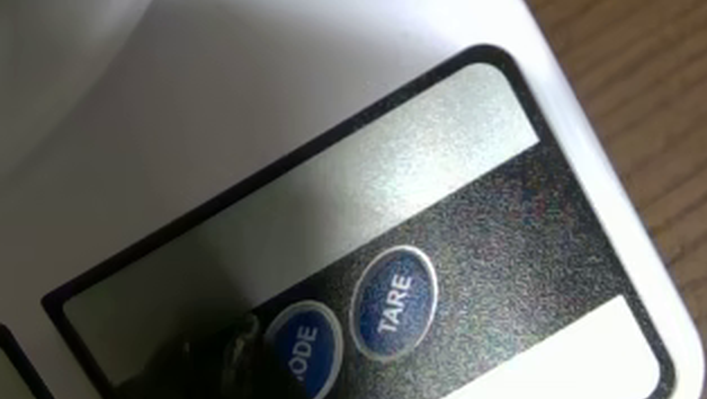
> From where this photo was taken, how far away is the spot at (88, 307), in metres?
0.092 m
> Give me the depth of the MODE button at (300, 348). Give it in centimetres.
9.9 cm
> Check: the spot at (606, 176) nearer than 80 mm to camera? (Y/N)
N
